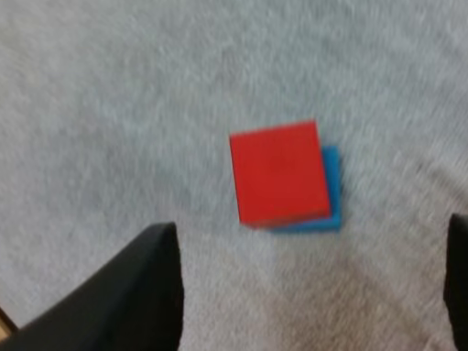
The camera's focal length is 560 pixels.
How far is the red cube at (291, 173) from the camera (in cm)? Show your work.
Actual size ≈ 4.2 cm
Endpoints: (234, 183), (324, 168)
Size in the image = √((324 − 234)² + (183 − 168)²) = 91 px
Distance from the camera = focal length × actual size / size in the image = 560 × 4.2 / 91 = 25.8 cm
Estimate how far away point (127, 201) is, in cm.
32.0
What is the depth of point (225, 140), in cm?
32.2
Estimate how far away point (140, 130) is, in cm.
32.9
